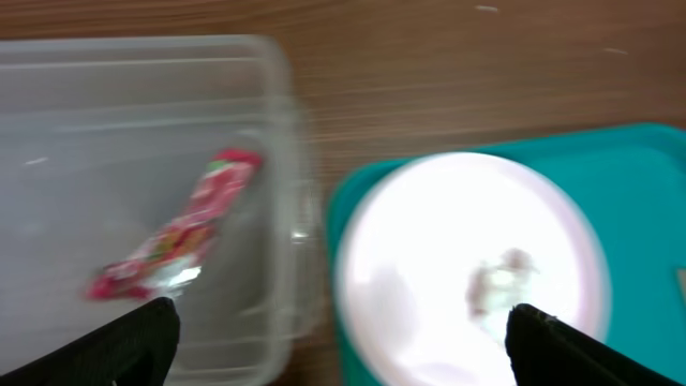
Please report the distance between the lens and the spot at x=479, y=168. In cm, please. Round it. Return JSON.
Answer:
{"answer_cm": 26}
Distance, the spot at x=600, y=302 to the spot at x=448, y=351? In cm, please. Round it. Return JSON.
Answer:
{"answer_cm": 11}
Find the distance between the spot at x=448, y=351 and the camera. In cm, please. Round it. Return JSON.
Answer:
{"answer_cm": 26}
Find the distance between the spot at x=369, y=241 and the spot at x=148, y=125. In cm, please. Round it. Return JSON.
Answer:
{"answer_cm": 21}
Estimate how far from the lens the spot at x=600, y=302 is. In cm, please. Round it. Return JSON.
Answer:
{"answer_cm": 25}
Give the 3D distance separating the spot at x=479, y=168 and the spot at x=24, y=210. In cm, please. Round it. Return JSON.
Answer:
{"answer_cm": 37}
